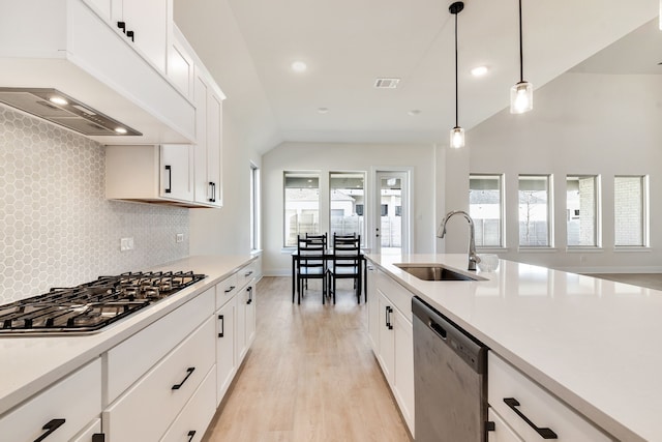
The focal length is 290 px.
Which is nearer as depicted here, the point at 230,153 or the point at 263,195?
the point at 230,153

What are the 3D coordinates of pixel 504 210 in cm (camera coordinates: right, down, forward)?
(398, -24, 671)

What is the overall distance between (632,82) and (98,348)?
10.2 m

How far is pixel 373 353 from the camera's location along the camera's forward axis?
2580mm

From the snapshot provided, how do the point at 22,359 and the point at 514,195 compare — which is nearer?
the point at 22,359

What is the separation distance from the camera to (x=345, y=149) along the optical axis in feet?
20.9

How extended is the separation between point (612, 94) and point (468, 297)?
868 centimetres

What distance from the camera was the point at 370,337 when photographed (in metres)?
2.62

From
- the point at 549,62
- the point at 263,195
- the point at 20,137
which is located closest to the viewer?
the point at 20,137

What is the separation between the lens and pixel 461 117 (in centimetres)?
486

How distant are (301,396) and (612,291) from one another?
1861mm

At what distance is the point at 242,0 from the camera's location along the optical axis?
2.23 meters

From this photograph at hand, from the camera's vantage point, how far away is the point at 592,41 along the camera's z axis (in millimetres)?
2812

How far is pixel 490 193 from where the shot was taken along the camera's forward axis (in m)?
6.83

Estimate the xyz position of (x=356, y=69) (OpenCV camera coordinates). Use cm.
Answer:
(29, -172, 333)

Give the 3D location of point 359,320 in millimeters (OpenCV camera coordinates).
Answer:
(344, 1202, 3537)

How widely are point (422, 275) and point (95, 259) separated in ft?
6.95

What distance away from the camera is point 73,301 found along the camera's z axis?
1093 mm

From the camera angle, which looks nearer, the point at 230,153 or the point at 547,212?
the point at 230,153

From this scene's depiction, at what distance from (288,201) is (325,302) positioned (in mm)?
2890

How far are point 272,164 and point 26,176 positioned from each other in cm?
518

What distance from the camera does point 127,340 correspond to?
35.4 inches

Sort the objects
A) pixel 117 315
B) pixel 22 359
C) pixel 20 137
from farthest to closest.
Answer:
pixel 20 137, pixel 117 315, pixel 22 359
